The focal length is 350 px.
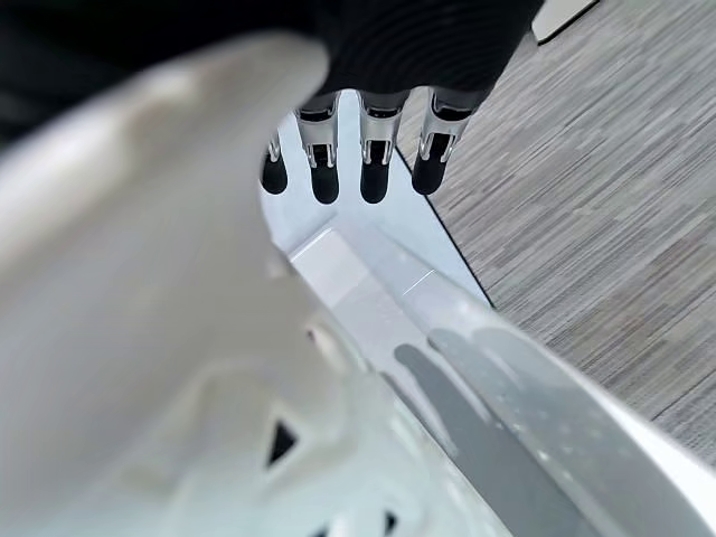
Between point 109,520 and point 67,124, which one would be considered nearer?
point 67,124

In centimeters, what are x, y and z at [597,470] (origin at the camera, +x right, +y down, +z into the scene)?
(16.0, 11.4, 21.8)

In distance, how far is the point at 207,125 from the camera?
7.9 centimetres

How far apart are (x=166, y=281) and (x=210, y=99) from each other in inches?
4.73

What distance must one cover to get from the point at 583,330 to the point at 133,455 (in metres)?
1.13

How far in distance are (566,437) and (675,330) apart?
912mm

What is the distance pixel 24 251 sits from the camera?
0.299ft

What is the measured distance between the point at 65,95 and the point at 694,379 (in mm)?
1112

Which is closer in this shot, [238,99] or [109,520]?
[238,99]

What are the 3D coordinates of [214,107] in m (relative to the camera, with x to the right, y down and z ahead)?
(-0.021, -0.031, 0.061)

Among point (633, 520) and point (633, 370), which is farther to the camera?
point (633, 370)

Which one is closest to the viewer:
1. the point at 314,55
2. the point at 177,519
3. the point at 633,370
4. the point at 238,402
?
the point at 314,55

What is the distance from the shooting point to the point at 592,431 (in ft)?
0.76

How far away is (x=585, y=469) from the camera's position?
8.62 inches

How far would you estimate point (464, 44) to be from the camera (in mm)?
66

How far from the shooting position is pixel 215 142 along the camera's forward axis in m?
0.09

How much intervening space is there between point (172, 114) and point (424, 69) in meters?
0.05

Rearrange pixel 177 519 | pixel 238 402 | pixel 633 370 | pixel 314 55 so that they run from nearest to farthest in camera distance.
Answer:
pixel 314 55, pixel 177 519, pixel 238 402, pixel 633 370

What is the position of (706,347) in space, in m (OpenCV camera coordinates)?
(0.834, 0.140, 0.788)

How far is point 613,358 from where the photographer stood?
0.89 metres

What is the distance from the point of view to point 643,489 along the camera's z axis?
206 millimetres

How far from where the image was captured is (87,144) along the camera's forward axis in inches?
2.88
